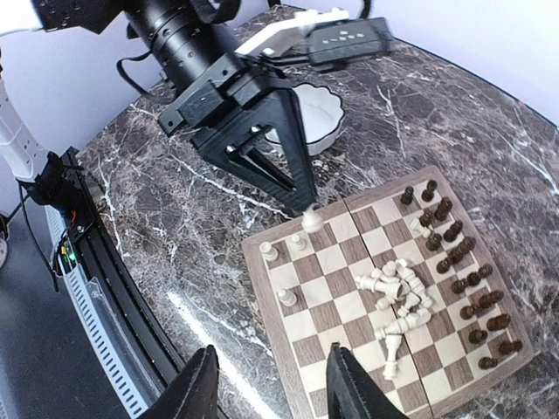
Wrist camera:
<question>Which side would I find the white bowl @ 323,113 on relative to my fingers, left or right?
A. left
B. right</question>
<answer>B.</answer>
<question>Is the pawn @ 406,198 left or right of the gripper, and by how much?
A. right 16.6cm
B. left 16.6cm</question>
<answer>A.</answer>
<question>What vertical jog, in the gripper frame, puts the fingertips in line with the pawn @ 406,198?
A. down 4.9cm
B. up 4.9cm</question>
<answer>A.</answer>
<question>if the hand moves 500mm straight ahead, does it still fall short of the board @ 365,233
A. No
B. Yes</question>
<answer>A.</answer>
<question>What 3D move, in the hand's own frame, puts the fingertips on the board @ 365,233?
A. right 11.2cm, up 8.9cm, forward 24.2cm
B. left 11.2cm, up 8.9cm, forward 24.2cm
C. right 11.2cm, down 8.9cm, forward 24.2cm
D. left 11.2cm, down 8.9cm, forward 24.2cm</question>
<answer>C.</answer>
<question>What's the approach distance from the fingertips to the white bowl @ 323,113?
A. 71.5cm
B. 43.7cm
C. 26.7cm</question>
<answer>B.</answer>
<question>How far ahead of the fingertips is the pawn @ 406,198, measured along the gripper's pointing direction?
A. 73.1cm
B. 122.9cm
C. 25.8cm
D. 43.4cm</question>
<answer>C.</answer>
